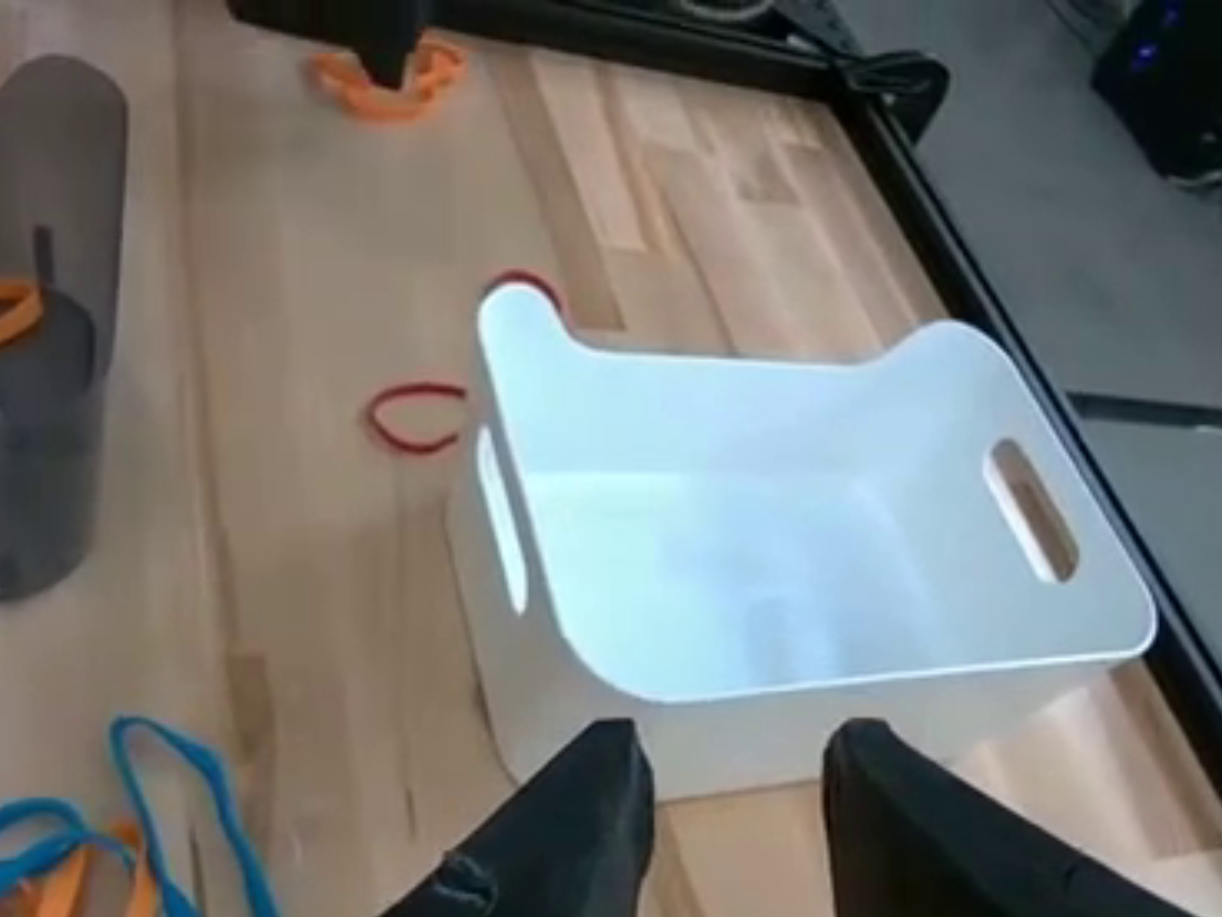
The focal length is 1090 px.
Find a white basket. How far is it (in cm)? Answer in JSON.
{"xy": [745, 569], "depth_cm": 38.6}
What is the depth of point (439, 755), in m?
0.31
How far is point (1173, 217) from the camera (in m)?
2.91
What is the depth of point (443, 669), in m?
0.33
